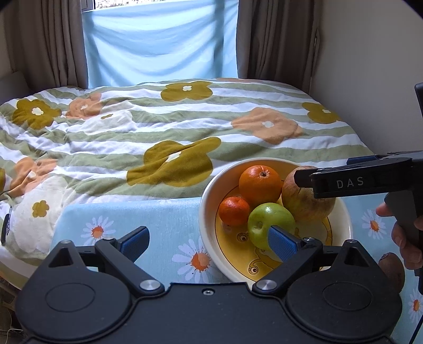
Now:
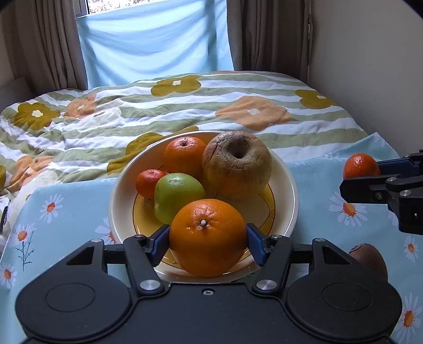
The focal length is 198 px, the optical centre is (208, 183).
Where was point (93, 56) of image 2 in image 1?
[96, 53]
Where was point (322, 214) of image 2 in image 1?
[358, 231]
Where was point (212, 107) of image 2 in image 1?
[226, 117]
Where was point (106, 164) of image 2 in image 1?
[125, 172]
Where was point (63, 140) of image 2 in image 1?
[68, 142]
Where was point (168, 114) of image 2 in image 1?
[184, 122]
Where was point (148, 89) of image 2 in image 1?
[158, 92]
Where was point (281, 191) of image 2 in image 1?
[336, 215]
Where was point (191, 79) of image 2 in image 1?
[202, 86]
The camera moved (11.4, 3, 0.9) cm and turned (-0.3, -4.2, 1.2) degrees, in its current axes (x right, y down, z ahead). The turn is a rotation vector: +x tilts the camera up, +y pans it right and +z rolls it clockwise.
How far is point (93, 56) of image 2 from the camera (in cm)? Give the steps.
In image 1: (96, 53)
Lens distortion: too large to triangulate
Depth: about 107.3 cm
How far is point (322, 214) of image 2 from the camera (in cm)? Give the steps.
In image 1: (358, 231)
Lens distortion: too large to triangulate
Depth: about 20.5 cm
